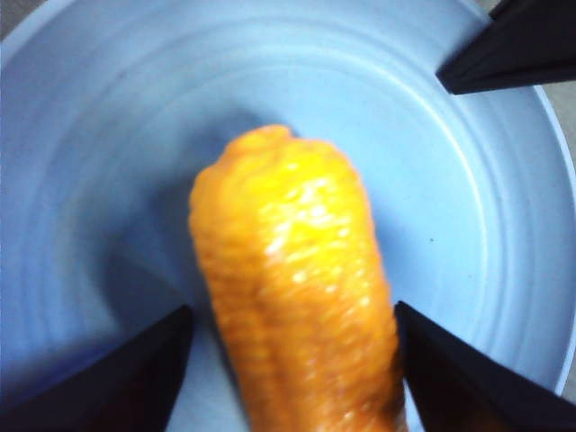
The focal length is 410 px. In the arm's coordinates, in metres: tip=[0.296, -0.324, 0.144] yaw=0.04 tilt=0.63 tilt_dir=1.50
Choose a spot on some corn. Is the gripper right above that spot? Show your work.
Corn: pixel (288, 297)
Going straight down, the gripper lands at: (298, 314)
Offset right in the picture ~ -0.005 m
Offset up in the picture ~ 0.003 m
Picture right, in the arm's axes = (cos(yaw), sin(yaw)) = (cos(0.04), sin(0.04)) = (0.999, 0.040)
Picture up, in the arm's axes = (-sin(yaw), cos(yaw)) = (-0.040, 0.999)
Move = offset right * picture right + offset up * picture up = -0.005 * (0.999, 0.040) + 0.003 * (-0.040, 0.999) = (-0.005, 0.003) m
Goal = tip + move = (0.296, -0.324) + (-0.005, 0.003) = (0.291, -0.321) m
Distance to move = sqrt((-0.005)**2 + 0.003**2) = 0.006 m
Lined up (within 0.02 m)? 0.006 < 0.02, so yes
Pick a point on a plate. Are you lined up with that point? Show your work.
Plate: pixel (450, 180)
Going straight down, the gripper lands at: (298, 314)
Offset right in the picture ~ 0.061 m
Offset up in the picture ~ 0.051 m
Picture right, in the arm's axes = (cos(yaw), sin(yaw)) = (cos(0.04), sin(0.04)) = (0.999, 0.040)
Picture up, in the arm's axes = (-sin(yaw), cos(yaw)) = (-0.040, 0.999)
Move = offset right * picture right + offset up * picture up = 0.061 * (0.999, 0.040) + 0.051 * (-0.040, 0.999) = (0.059, 0.053) m
Goal = tip + move = (0.296, -0.324) + (0.059, 0.053) = (0.355, -0.271) m
Distance to move = sqrt(0.059**2 + 0.053**2) = 0.079 m
Lined up (within 0.02 m)? 0.079 >= 0.02, so no
